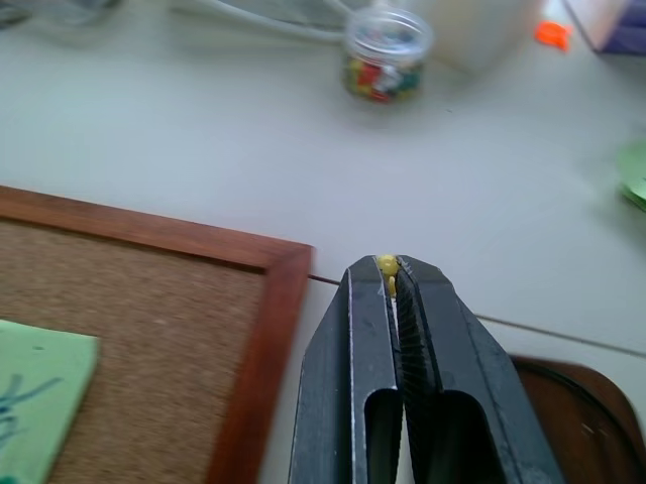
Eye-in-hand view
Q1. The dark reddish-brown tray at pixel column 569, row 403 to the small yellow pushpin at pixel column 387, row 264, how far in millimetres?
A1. approximately 131mm

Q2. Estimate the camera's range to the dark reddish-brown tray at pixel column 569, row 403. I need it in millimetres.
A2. approximately 164mm

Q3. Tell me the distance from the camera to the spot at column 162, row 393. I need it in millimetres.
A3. approximately 160mm

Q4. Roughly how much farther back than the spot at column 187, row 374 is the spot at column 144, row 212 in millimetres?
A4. approximately 44mm

